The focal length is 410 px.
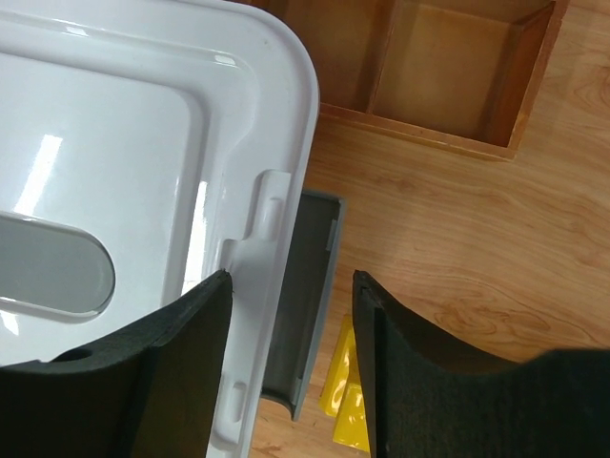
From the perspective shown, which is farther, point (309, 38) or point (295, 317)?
point (309, 38)

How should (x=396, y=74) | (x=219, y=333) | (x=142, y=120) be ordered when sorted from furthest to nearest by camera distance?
(x=396, y=74), (x=142, y=120), (x=219, y=333)

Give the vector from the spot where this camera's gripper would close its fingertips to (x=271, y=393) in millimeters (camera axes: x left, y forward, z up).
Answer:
(10, 38, -56)

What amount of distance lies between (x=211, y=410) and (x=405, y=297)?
0.21 meters

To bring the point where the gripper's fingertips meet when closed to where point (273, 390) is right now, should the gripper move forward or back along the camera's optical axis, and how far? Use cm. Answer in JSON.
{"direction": "forward", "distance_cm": 3.7}

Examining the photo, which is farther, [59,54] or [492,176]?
[492,176]

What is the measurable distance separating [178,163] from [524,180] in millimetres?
237

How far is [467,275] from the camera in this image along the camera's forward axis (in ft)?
0.97

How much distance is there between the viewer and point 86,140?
0.16 metres

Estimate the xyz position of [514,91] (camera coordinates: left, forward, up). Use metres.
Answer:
(-0.127, 0.247, 0.084)

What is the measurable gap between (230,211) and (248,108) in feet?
0.12

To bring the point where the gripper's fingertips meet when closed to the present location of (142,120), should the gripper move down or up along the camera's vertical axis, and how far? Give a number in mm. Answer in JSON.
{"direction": "up", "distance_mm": 59}

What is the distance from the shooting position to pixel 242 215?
144mm

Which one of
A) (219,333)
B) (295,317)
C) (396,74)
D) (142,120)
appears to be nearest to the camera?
(219,333)

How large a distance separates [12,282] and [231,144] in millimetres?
112

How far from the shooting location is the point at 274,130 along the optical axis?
139 millimetres

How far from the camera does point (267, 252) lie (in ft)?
0.47

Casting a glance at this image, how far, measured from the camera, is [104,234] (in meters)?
0.16

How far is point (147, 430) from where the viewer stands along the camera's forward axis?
72 mm

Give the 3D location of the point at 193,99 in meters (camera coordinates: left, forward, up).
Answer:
(0.040, 0.146, 0.046)

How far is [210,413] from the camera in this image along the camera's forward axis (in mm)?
116

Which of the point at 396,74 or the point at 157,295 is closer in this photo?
the point at 157,295

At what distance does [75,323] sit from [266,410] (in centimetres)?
20.8

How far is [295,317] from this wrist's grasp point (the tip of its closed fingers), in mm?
37

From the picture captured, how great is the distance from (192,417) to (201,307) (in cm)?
2.6

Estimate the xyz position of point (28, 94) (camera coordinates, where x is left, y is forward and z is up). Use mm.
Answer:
(108, 158, 52)

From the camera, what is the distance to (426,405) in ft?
0.18
